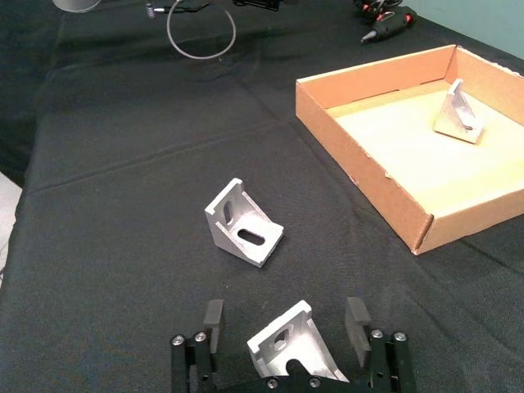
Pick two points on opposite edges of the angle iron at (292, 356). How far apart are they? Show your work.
Actual size ≈ 3.7 cm
Edge pixels: (259, 374), (323, 341)
Size in pixels = √((323 - 259)² + (374 - 341)²) = 72 px
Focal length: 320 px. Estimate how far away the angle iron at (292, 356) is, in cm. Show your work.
Depth = focal length · actual size / size in pixels = 320 · 3.7 / 72 = 16.4 cm
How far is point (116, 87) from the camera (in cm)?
41.8
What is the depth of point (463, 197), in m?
0.257
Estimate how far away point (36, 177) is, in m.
0.302
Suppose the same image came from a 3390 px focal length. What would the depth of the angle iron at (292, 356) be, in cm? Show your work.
Depth = focal length · actual size / size in pixels = 3390 · 3.7 / 72 = 174.2 cm
